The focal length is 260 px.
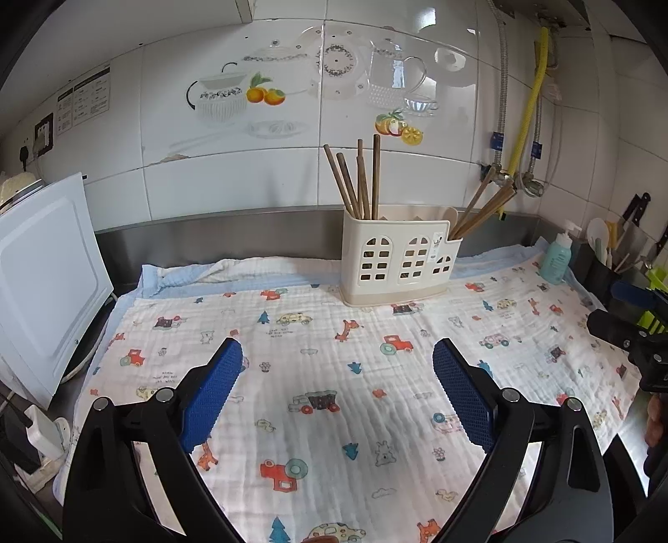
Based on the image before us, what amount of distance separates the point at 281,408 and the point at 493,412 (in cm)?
23.2

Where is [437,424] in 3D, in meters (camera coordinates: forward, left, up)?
(0.224, -0.107, -0.165)

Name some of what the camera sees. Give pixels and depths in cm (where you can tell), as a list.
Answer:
- patterned cloth [317, 376]: 28.1 cm
- white appliance [46, 275]
- steel backsplash [217, 234]: 42.2 cm
- cream utensil holder [399, 259]: 36.2 cm

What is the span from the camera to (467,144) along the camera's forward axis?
454 millimetres

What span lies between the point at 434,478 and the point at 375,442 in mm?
73

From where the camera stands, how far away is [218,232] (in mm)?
421

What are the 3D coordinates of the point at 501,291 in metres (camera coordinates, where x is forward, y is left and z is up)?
(0.440, -0.329, -0.042)

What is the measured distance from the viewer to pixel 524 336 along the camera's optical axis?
1.091ft

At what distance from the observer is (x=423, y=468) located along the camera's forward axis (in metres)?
0.183

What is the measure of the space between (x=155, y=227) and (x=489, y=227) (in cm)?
72.4

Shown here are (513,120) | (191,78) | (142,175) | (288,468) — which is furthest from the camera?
(513,120)

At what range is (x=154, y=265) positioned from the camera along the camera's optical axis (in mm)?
417

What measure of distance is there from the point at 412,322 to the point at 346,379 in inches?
5.64

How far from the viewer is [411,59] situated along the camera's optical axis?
34.4cm

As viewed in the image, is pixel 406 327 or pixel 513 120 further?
pixel 513 120

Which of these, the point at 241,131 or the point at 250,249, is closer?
the point at 241,131

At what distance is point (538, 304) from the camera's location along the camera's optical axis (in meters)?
0.401

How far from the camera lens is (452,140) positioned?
0.444m
